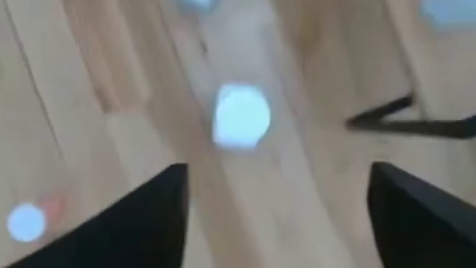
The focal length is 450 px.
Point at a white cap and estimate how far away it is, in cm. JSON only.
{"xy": [27, 221], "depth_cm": 32.7}
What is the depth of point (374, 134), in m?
0.42
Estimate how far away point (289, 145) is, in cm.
41.4
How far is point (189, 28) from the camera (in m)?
0.41
